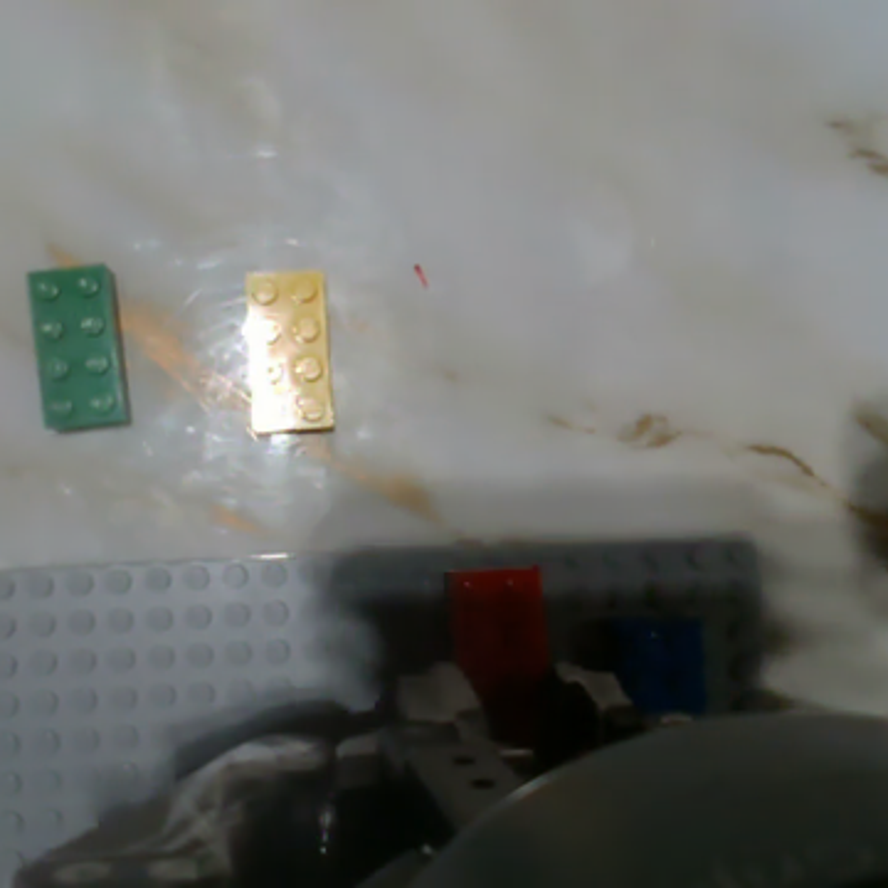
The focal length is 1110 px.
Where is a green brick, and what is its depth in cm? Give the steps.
Pixel: (67, 292)
Edge pixels: (69, 270), (88, 427)
Span in the image = sqrt((88 - 69)^2 + (427 - 270)^2) = 158 px
Actual span ≈ 3.2 cm
Distance = focal length * actual span / span in the image = 1110 * 3.2 / 158 = 22.5 cm
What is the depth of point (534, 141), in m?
0.237
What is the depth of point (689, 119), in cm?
23.8
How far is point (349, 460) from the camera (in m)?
0.234
